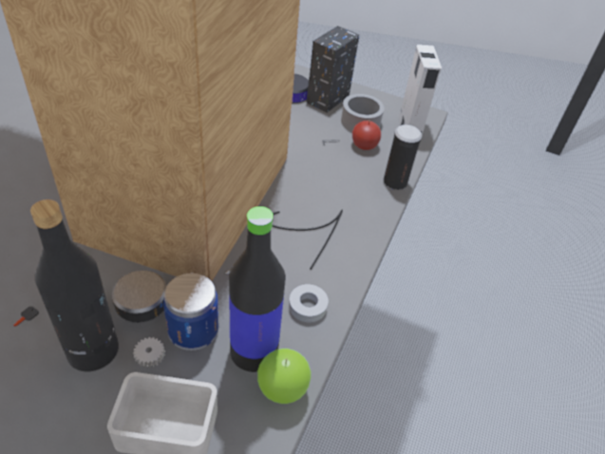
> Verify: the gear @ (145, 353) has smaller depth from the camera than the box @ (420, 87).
yes
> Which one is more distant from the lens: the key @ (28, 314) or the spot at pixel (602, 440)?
the spot at pixel (602, 440)
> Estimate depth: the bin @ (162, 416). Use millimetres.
802 mm
